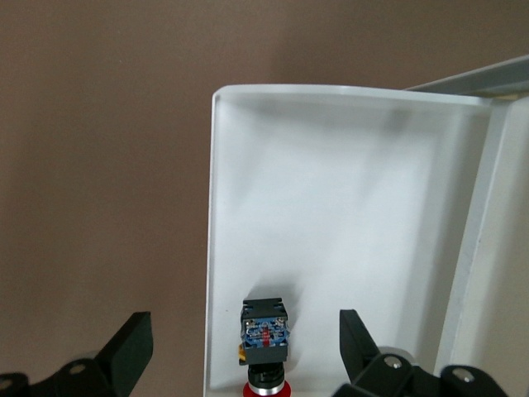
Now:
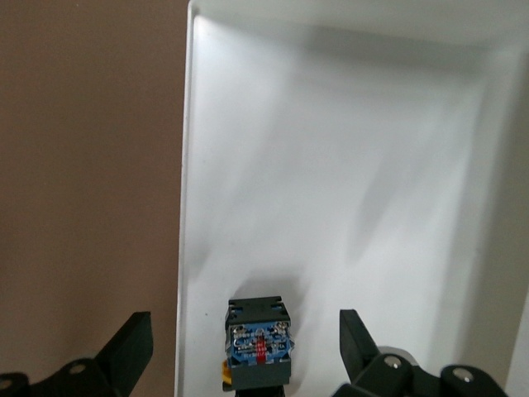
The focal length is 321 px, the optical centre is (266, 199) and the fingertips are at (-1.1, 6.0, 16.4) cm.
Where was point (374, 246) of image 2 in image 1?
[353, 259]
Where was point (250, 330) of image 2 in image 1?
[258, 323]
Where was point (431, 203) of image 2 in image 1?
[397, 226]
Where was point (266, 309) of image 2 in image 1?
[270, 308]
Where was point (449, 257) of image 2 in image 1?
[412, 265]
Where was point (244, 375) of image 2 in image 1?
[254, 354]
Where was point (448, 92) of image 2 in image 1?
[406, 144]
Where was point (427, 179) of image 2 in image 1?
[393, 208]
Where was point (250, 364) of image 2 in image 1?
[258, 346]
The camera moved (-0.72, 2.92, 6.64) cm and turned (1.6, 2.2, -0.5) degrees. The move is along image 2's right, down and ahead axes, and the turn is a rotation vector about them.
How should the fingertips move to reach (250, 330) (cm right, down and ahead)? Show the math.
Match in image 1: (258, 323)
Lens distortion: small
Corrected for the turn = (258, 323) rotated by (-1.6, -2.2, 0.5) degrees = (244, 334)
Disparity in x = 244 − 250 = -6 px, too small to triangulate
Depth by eye ≈ 17.1 cm
Right of the camera = (x − centre x) × depth / focal length = (250 − 266) × 17.1 / 321 = -0.9 cm
Down from the camera = (y − centre y) × depth / focal length = (330 − 199) × 17.1 / 321 = 7.0 cm
From the fingertips = (right, down, depth) − fingertips = (-0.9, 7.0, 17.1) − (-1.1, 6.0, 16.4) = (0.2, 1.0, 0.7) cm
Between the fingers? maybe
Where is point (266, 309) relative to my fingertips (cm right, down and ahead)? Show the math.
Match in image 1: (270, 308)
Lens distortion: small
Corrected for the turn = (270, 308) rotated by (-1.6, -2.2, 0.5) degrees = (257, 318)
Disparity in x = 257 − 266 = -9 px, too small to triangulate
Depth by eye ≈ 18.4 cm
Right of the camera = (x − centre x) × depth / focal length = (266 − 266) × 18.4 / 321 = 0.0 cm
Down from the camera = (y − centre y) × depth / focal length = (309 − 199) × 18.4 / 321 = 6.3 cm
From the fingertips = (right, down, depth) − fingertips = (0.0, 6.3, 18.4) − (-1.1, 6.0, 16.4) = (1.1, 0.3, 2.0) cm
Between the fingers? no
